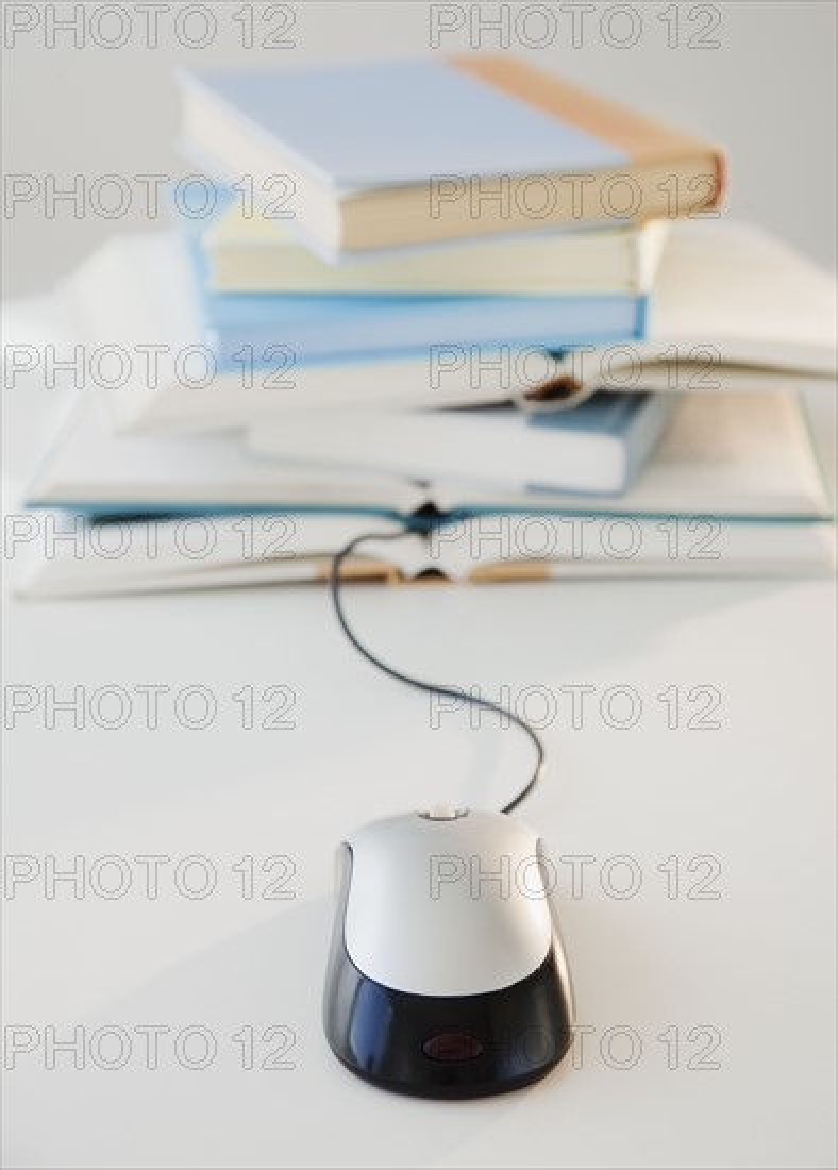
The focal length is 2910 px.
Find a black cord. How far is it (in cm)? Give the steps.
Pixel: (420, 681)
Edge pixels: (334, 556), (537, 781)
Apparent span = sqrt((537 - 334)**2 + (781 - 556)**2) = 303 px
Physical span ~ 11.4 cm
Depth = focal length * physical span / apparent span = 2910 * 11.4 / 303 = 109.5 cm
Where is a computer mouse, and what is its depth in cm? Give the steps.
Pixel: (447, 956)
Edge pixels: (434, 807), (460, 1096)
Apparent span = sqrt((460 - 434)**2 + (1096 - 807)**2) = 290 px
Physical span ~ 8.1 cm
Depth = focal length * physical span / apparent span = 2910 * 8.1 / 290 = 81.3 cm
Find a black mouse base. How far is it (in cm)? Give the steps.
Pixel: (449, 1032)
Edge pixels: (326, 1030), (571, 1037)
Apparent span = sqrt((571 - 326)**2 + (1037 - 1030)**2) = 245 px
Physical span ~ 6.7 cm
Depth = focal length * physical span / apparent span = 2910 * 6.7 / 245 = 79.6 cm
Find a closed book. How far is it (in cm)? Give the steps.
Pixel: (437, 152)
Edge pixels: (186, 130), (722, 173)
Apparent span = sqrt((722 - 186)**2 + (173 - 130)**2) = 538 px
Physical span ~ 20.7 cm
Depth = focal length * physical span / apparent span = 2910 * 20.7 / 538 = 112.0 cm
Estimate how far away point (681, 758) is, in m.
0.969
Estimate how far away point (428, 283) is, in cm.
110.0
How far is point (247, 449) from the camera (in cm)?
113.1
